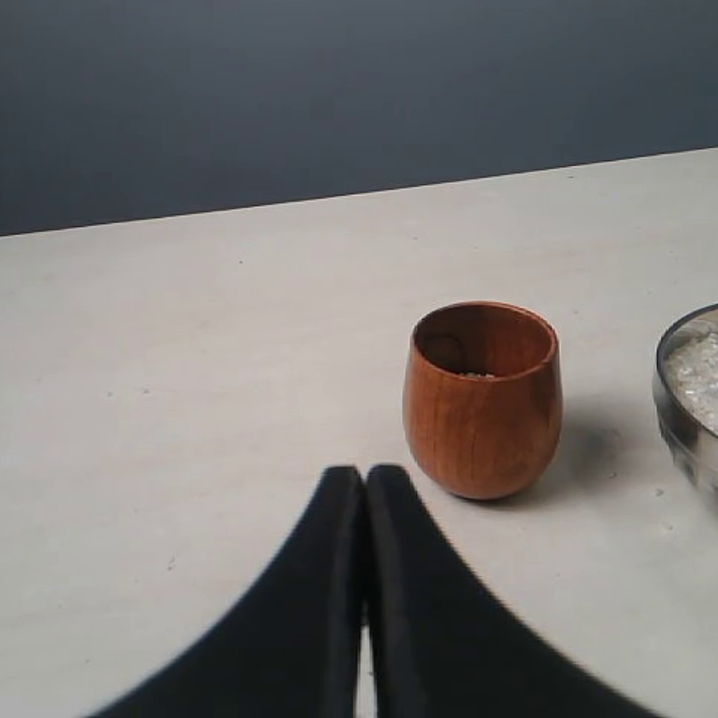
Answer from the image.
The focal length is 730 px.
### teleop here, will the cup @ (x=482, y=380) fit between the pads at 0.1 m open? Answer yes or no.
Yes

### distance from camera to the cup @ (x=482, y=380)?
311 mm

